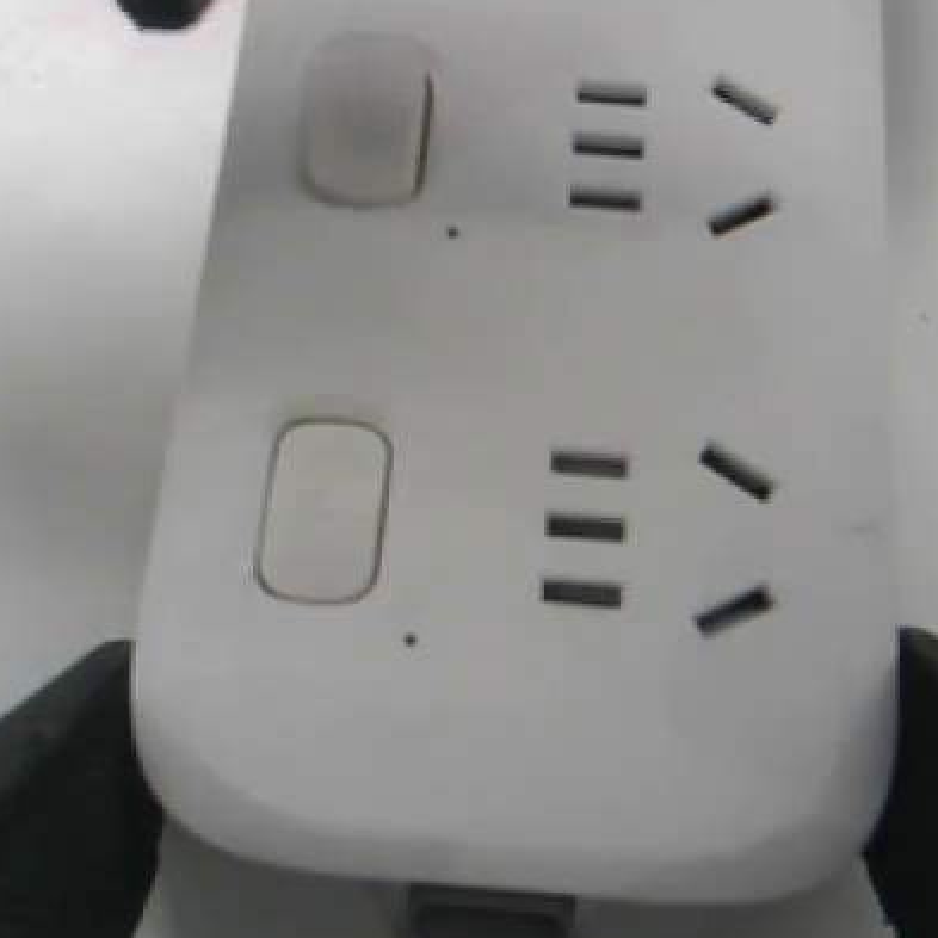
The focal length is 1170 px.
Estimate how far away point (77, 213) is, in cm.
14.9
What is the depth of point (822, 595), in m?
0.102
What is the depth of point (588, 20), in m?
0.119
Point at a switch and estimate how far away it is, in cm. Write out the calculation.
Pixel: (328, 485)
Opposite edges: (312, 603), (335, 423)
Span in pixels = sqrt((335 - 312)^2 + (603 - 423)^2) = 181 px
Physical span ≈ 1.6 cm
Distance from the camera = focal length * physical span / span in pixels = 1170 * 1.6 / 181 = 10.3 cm
